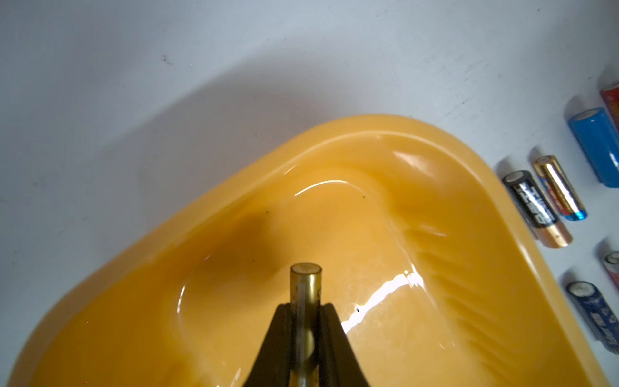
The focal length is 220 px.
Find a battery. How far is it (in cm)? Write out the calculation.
Position in the image: (551, 231)
Edges: (512, 172), (561, 247)
Size in the image = sqrt((561 - 512)^2 + (247 - 172)^2) = 90 px
Actual size: about 5.3 cm
Depth = focal length * actual size / size in the image = 220 * 5.3 / 90 = 13.0 cm
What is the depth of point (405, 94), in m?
0.130
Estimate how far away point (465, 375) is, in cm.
13.8
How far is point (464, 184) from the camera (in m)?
0.073
